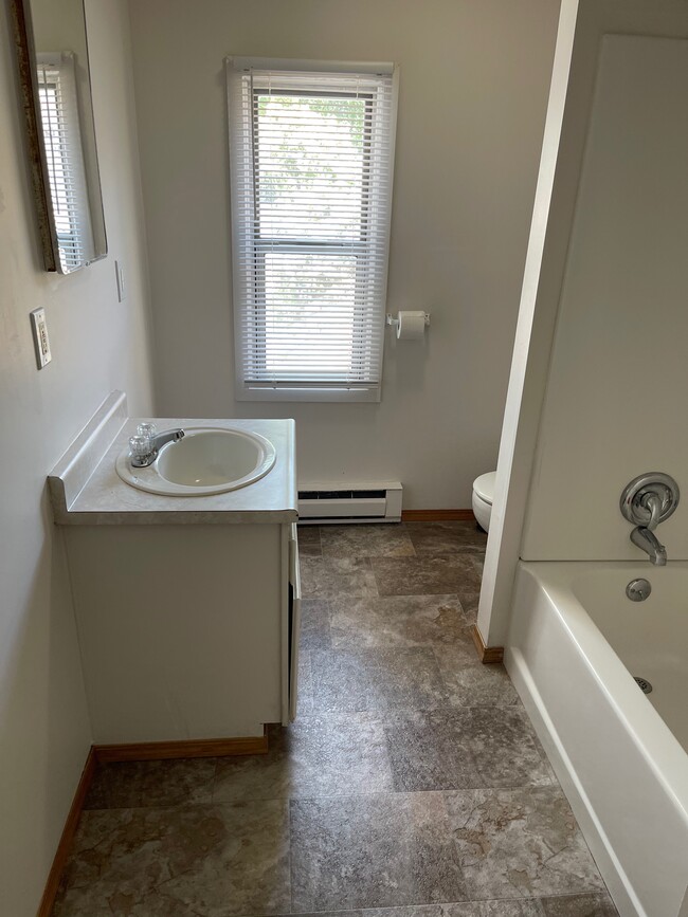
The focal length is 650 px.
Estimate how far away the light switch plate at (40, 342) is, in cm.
149.2
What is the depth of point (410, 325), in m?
2.973
